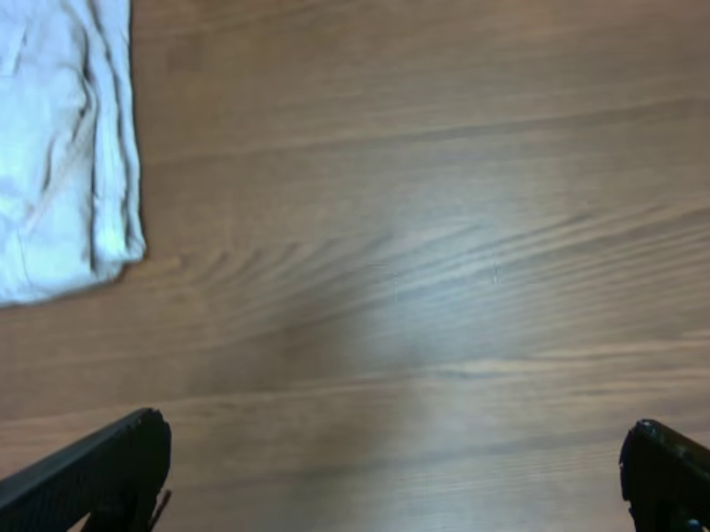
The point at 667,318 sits 0.408 meters from the camera.
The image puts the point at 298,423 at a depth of 0.416 meters.
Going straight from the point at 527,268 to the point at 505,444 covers 0.155 meters.
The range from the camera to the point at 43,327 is 0.439 meters.
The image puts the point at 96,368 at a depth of 0.432 meters.
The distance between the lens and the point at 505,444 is 0.404 meters.
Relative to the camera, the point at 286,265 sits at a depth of 0.433 meters.
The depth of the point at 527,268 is 0.420 meters.
